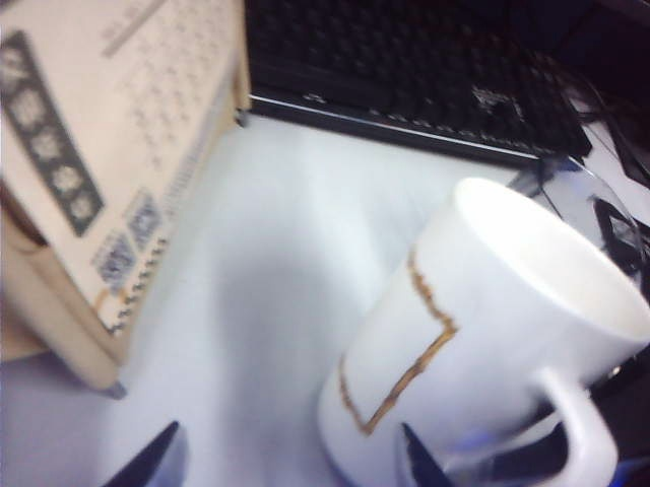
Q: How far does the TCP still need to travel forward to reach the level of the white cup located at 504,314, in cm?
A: about 3.0 centimeters
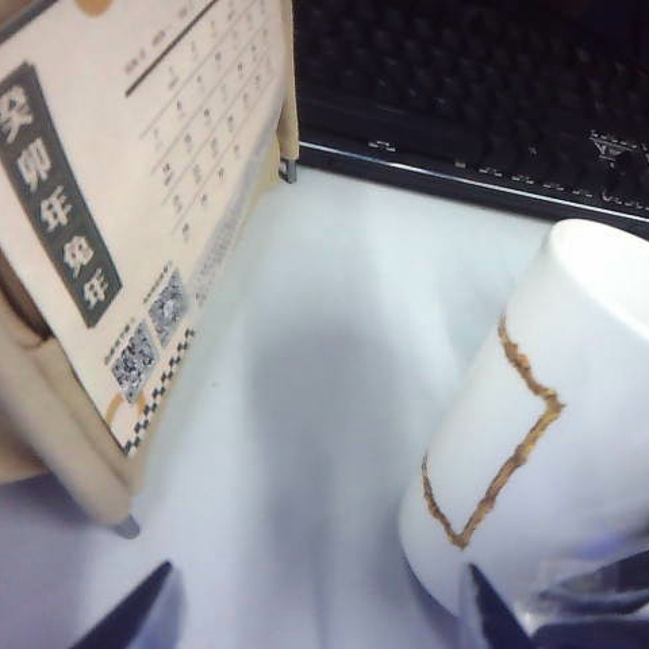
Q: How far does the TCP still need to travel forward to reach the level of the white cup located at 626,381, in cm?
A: about 4.2 centimeters
